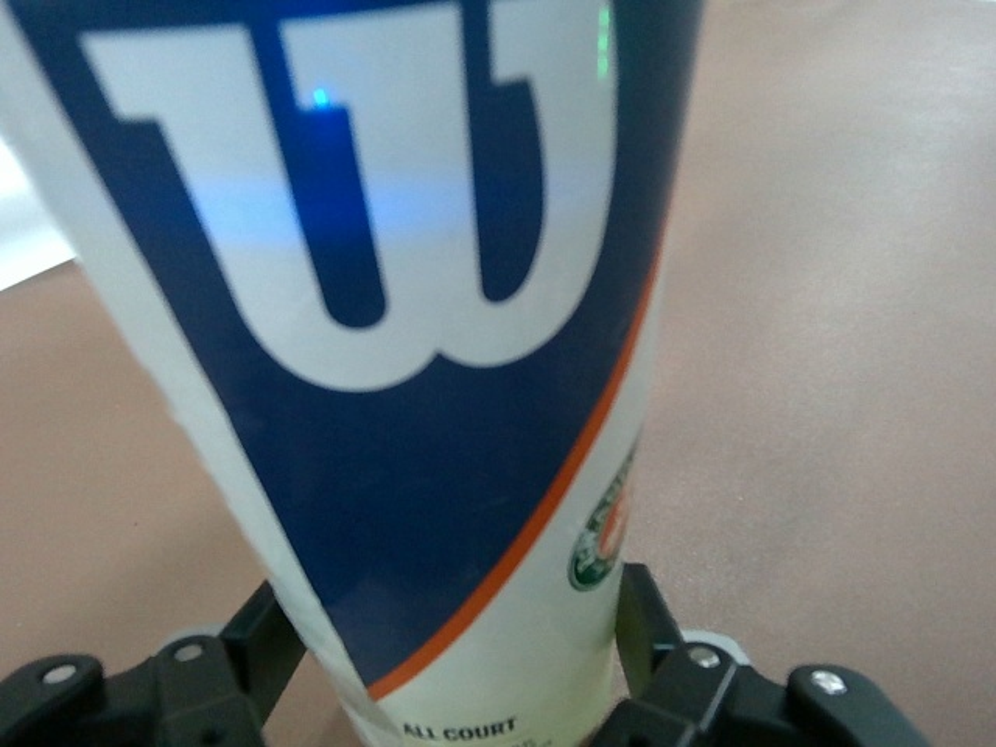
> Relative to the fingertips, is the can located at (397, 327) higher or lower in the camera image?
higher
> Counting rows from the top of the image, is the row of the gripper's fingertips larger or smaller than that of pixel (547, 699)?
smaller
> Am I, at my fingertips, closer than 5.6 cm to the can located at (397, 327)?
no
